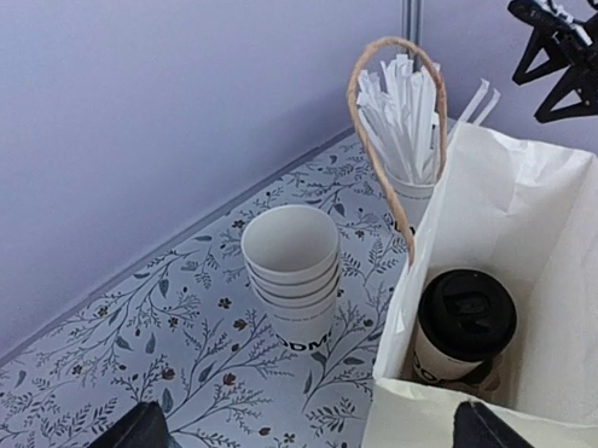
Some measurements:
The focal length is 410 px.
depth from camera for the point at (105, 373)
Depth: 44.2 cm.

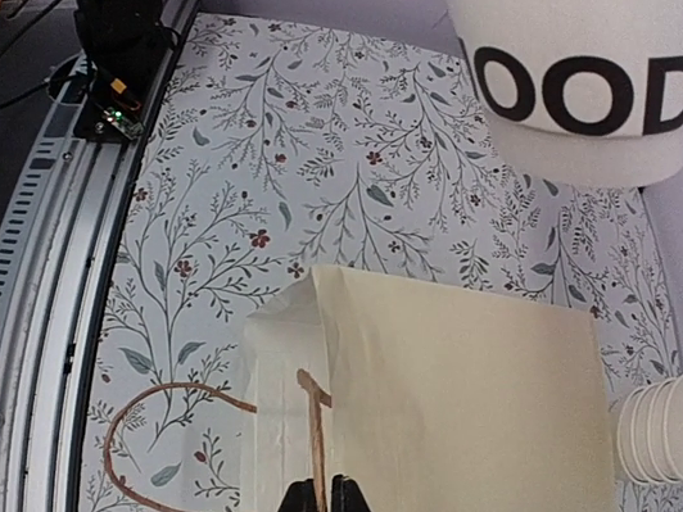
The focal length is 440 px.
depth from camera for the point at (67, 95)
Depth: 42.8 cm.

